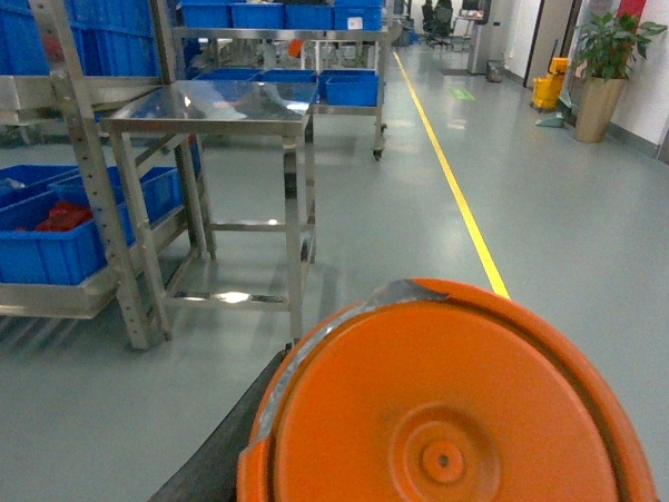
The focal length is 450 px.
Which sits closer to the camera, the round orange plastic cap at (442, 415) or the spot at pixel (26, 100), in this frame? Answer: The round orange plastic cap at (442, 415).
